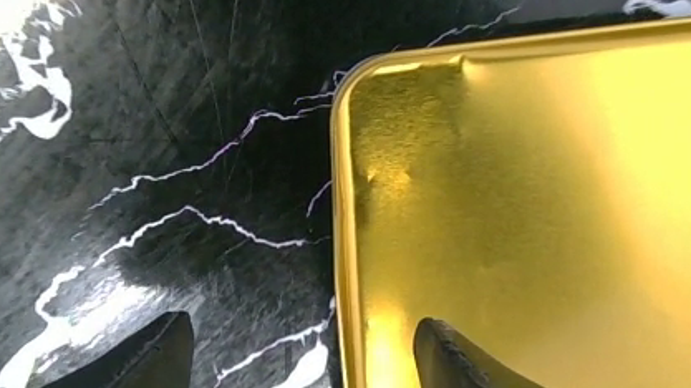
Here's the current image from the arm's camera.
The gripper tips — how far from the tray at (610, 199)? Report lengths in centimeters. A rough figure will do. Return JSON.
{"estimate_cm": 10}

